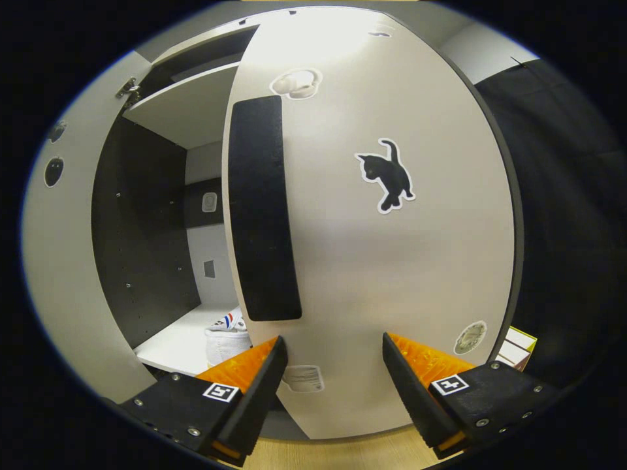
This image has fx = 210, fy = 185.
(1) I want the one farther from the camera, the spot at pixel 481,203 or the white shelf seen at 169,343.
Solution: the white shelf seen at 169,343
(2) Estimate depth: the spot at pixel 432,328. Use millimetres.
Solution: 139 millimetres
(3) What's the camera's distance to the black handle seen at 260,209 in millimetres?
Solution: 130 millimetres
(4) Are the camera and the spot at pixel 306,358 separated by more than 300 millimetres? Return a boolean.
Solution: false
(5) I'd like the distance from the camera to the spot at pixel 373,365. Use millimetres.
Solution: 141 millimetres
